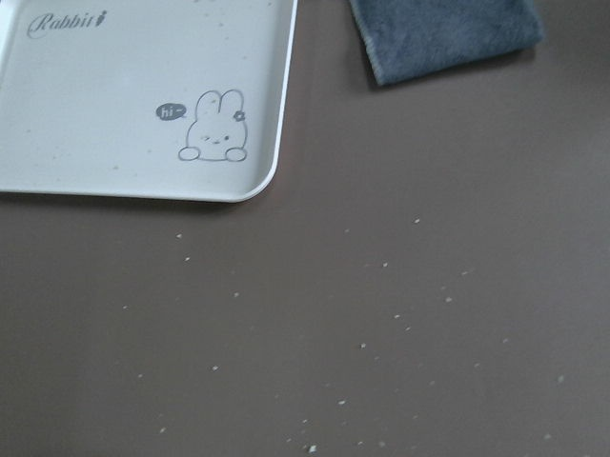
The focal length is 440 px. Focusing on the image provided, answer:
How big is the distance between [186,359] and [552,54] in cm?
38.8

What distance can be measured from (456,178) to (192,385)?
268 mm

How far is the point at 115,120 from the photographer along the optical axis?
399 millimetres

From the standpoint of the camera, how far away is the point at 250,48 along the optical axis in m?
0.396

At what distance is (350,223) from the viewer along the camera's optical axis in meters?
0.358

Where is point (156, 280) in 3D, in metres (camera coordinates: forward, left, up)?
(0.368, 0.125, -0.045)

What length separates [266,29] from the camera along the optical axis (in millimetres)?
397

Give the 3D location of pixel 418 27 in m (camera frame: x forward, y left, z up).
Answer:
(0.377, -0.096, 0.171)

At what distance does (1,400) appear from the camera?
0.364 metres

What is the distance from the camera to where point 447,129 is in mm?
363

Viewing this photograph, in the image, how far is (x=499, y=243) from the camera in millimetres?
342

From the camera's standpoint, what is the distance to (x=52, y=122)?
16.01 inches

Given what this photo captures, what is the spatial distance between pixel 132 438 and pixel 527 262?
337 millimetres

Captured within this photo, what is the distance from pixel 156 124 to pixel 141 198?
6.9 cm

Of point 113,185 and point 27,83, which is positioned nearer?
point 113,185

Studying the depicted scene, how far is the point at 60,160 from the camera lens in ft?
1.306

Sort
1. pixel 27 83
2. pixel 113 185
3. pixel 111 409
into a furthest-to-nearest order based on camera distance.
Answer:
1. pixel 27 83
2. pixel 113 185
3. pixel 111 409

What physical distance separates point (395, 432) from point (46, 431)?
0.278 meters

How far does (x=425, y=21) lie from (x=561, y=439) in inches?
13.53

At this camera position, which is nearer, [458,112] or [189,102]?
[458,112]

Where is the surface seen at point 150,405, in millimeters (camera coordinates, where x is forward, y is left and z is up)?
(350, 124, -142)

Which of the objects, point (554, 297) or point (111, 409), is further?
point (111, 409)

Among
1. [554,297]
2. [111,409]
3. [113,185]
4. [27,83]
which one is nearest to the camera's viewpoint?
[554,297]
